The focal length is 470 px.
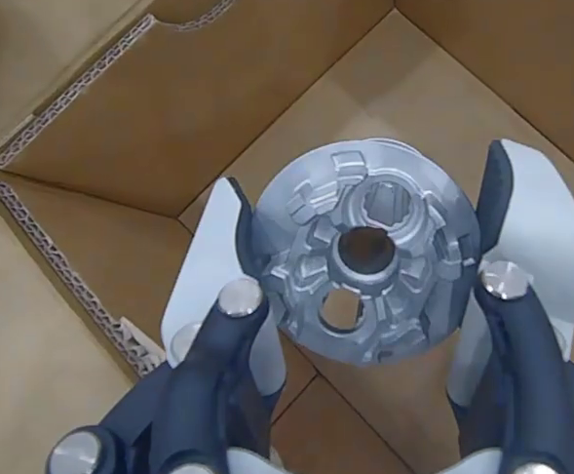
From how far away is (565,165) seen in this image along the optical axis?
286 mm

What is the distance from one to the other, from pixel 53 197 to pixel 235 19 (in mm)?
112

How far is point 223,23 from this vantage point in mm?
224

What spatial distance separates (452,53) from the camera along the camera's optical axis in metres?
0.308

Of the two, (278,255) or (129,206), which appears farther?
(129,206)

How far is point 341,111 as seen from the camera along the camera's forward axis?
1.071ft

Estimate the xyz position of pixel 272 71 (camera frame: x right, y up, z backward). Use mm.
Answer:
(-12, 96, -285)

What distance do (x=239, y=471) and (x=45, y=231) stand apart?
153mm

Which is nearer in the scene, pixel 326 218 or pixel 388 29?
pixel 326 218

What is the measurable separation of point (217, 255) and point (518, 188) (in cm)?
6.5

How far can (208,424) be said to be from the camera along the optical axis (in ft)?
0.248

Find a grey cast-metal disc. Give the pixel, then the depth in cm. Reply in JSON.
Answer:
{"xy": [363, 251], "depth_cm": 11.2}

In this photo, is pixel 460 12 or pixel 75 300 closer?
pixel 75 300

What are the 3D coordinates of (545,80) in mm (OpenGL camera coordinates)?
(146, 85, -241)

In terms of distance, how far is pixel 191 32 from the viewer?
216mm

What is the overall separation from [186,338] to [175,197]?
0.238 meters

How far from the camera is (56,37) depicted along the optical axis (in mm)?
192

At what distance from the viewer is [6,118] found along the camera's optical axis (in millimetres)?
198
